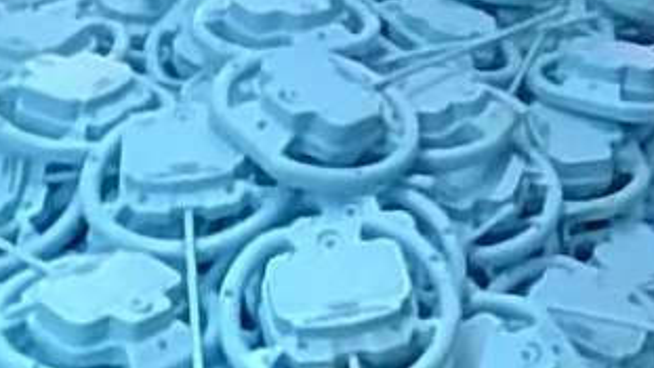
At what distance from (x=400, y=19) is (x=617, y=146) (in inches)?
6.03

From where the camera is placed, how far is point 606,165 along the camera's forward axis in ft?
2.398

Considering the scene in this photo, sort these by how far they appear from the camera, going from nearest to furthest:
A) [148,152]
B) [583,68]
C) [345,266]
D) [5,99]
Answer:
[345,266]
[148,152]
[5,99]
[583,68]

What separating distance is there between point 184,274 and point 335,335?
0.097m

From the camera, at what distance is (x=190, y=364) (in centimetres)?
55.4

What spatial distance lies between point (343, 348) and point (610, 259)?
21.6 centimetres

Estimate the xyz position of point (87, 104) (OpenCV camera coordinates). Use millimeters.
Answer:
(-126, -42, 677)

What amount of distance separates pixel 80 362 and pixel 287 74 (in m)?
0.175

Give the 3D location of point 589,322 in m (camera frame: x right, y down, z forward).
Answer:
(0.132, 0.070, 0.622)

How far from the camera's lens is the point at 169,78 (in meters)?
0.811

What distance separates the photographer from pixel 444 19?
78.7 cm

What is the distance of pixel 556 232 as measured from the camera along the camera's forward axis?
694mm

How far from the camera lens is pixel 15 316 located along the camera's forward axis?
56.4 cm

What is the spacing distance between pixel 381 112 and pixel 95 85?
159 mm

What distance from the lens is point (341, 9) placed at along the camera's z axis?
0.723 meters

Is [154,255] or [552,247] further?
[552,247]

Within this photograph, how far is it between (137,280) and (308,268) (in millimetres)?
79

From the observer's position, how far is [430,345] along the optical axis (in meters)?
0.545

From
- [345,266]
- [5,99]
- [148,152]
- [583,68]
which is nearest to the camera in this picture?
[345,266]

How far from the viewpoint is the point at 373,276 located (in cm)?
54.8

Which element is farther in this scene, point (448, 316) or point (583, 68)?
point (583, 68)

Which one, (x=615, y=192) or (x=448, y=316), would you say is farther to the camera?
(x=615, y=192)

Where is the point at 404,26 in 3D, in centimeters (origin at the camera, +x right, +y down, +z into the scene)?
(4.8, -9.6, 76.5)
